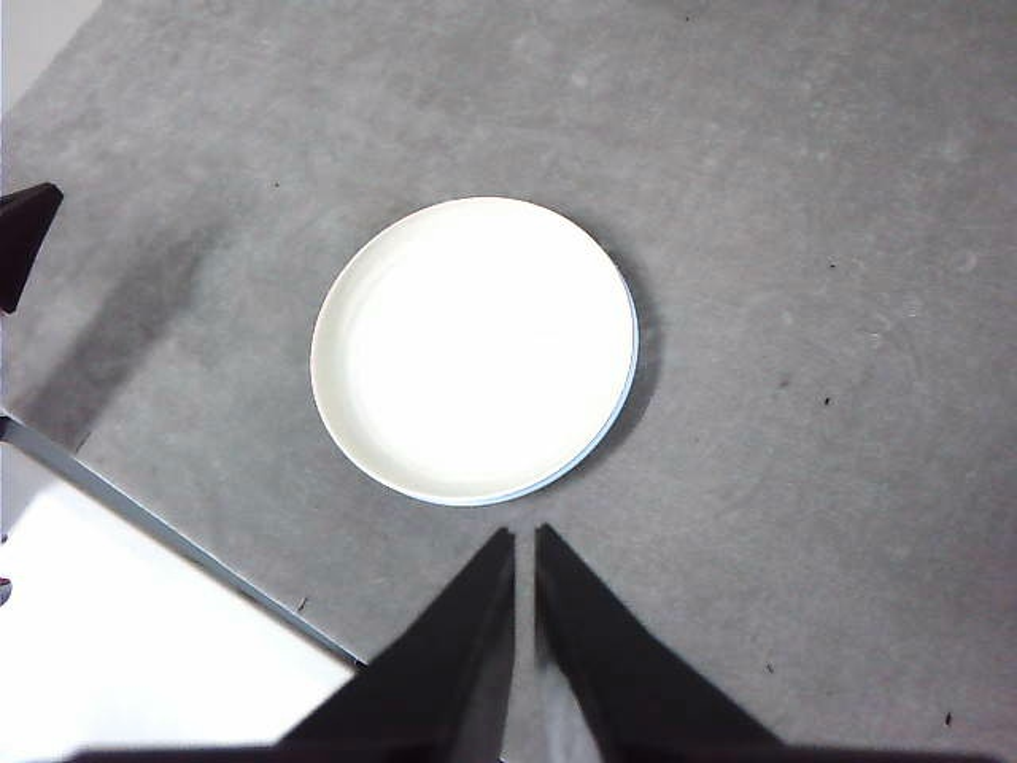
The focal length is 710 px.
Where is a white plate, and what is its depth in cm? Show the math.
Location: (474, 345)
Edge pixels: (358, 468), (588, 237)
Span in pixels = sqrt((588 - 358)**2 + (468 - 237)**2) = 326 px
Real span ~ 20.3 cm
Distance from the camera = focal length * real span / span in pixels = 710 * 20.3 / 326 = 44.2 cm
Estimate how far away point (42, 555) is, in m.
0.49
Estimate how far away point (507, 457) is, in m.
0.43
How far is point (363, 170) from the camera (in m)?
0.56
